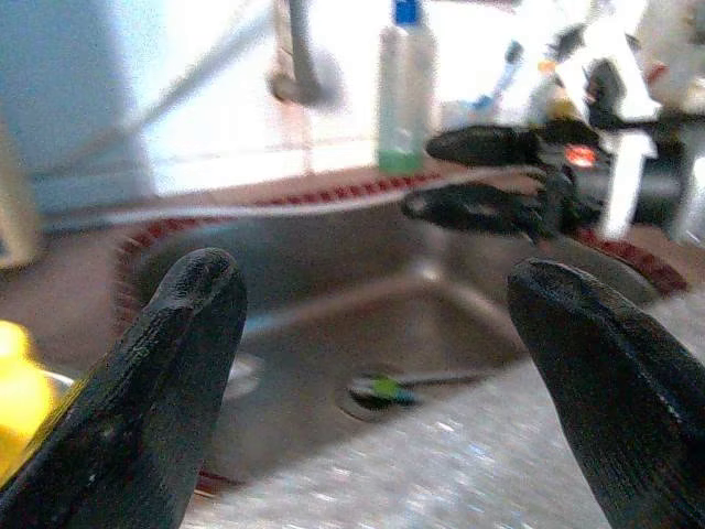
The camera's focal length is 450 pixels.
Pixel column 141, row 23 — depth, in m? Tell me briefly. Measured from the camera, pixel column 141, row 23 is 0.42 m away.
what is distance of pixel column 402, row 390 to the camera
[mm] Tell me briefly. The depth of pixel column 402, row 390 is 459 mm.
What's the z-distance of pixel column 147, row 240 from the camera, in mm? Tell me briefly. Pixel column 147, row 240 is at a depth of 412 mm.
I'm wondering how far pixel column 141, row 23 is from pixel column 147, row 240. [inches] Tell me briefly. The distance from pixel column 147, row 240 to pixel column 141, row 23 is 8 in.
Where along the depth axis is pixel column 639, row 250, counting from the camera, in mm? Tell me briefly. The z-distance from the camera to pixel column 639, row 250 is 403 mm.
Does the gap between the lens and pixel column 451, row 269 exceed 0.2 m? Yes.
